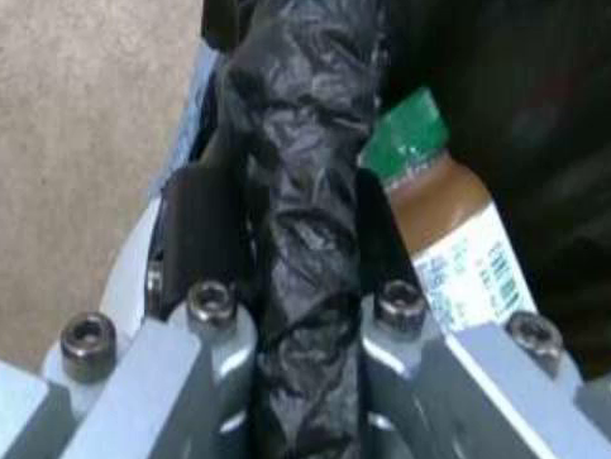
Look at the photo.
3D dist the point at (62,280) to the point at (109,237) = 5 cm.
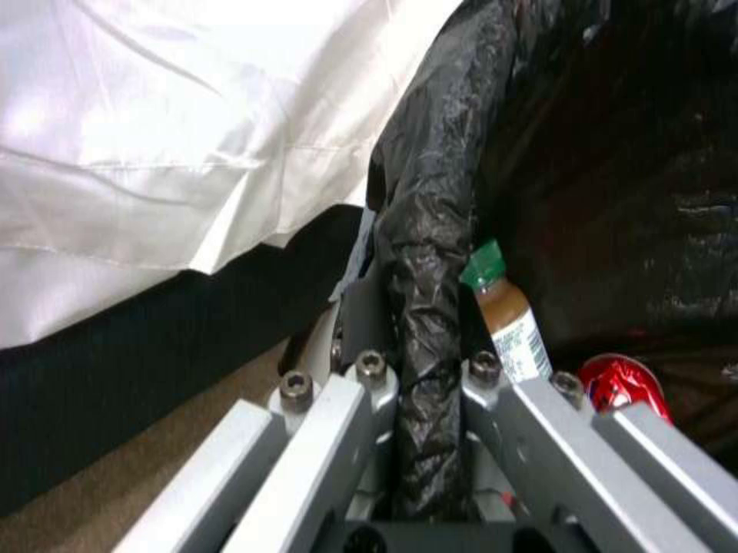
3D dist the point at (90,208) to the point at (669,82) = 26 cm.
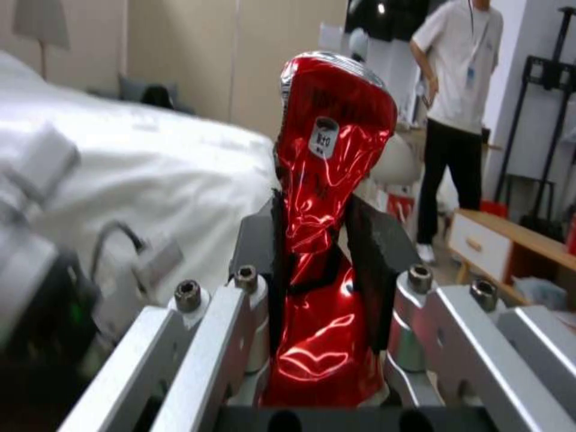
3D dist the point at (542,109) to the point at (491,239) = 240 cm.
